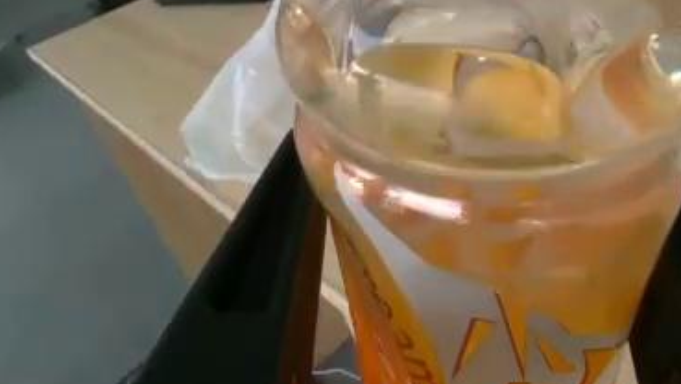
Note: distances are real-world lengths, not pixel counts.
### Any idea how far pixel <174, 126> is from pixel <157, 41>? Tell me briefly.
About 30 cm.

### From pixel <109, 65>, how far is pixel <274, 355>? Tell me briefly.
Best guess: 94 cm.

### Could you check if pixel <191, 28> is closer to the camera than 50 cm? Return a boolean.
false

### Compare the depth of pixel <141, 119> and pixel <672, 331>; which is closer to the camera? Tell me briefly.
Closer: pixel <672, 331>

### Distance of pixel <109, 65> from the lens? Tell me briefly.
About 93 cm from the camera.

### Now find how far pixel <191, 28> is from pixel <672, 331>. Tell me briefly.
About 90 cm.

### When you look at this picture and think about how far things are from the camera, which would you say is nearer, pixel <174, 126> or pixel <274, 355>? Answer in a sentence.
That's pixel <274, 355>.

